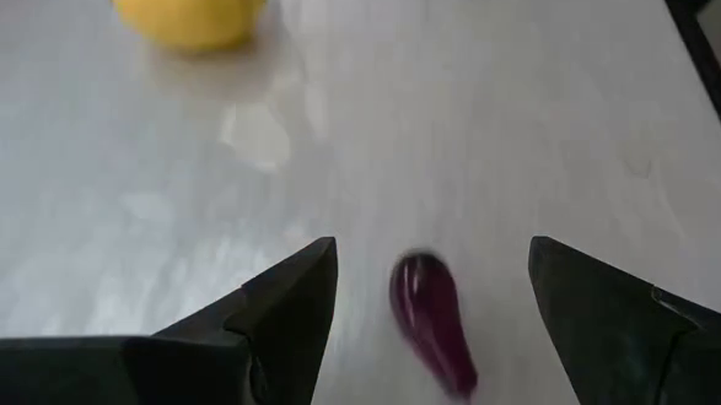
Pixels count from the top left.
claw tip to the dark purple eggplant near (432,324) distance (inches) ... 1.8
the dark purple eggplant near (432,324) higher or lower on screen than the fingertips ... lower
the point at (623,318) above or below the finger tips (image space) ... below
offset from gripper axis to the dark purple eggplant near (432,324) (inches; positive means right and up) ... (0.1, -1.6)
